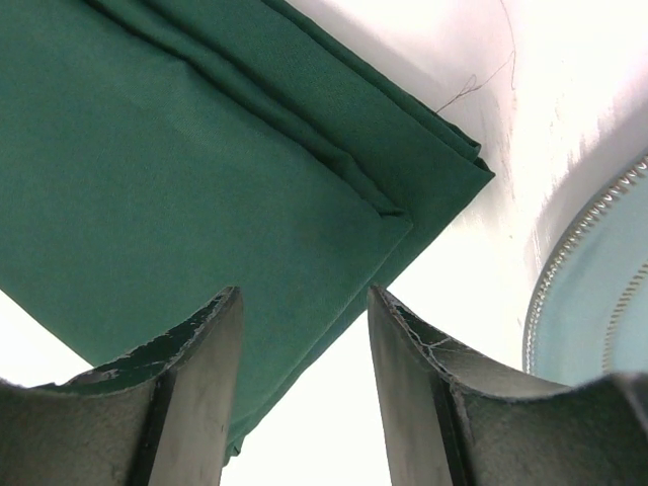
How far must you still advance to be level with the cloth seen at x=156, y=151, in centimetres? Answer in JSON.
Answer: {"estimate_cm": 8.1}
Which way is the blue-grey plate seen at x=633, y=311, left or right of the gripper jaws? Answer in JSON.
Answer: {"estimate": "right"}
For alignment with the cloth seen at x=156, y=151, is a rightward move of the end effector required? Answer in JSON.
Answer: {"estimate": false}
